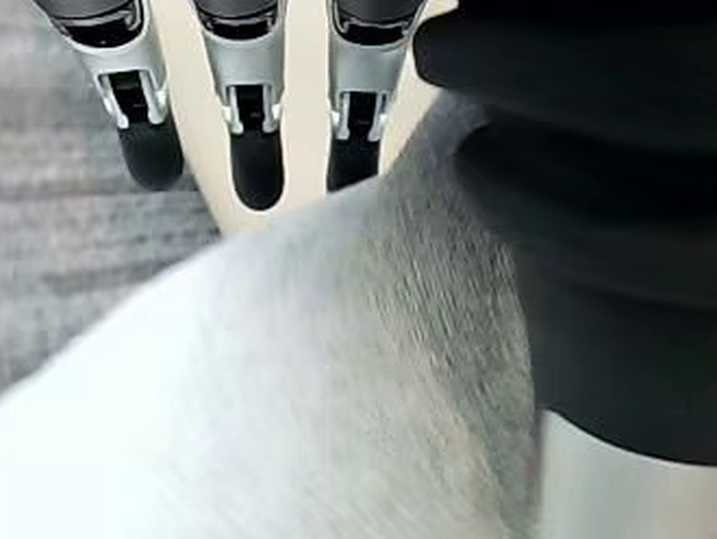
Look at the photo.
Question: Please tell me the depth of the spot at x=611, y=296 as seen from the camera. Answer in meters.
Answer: ~0.063m.

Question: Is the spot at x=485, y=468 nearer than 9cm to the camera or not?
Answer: Nope.

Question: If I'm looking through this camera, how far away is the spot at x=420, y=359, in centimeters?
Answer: ~11.3cm.

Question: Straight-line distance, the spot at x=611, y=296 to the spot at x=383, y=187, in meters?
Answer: ~0.069m.

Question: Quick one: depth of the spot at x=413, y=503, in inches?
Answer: ~4.4in.

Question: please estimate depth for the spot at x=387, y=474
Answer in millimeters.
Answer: ~114mm.

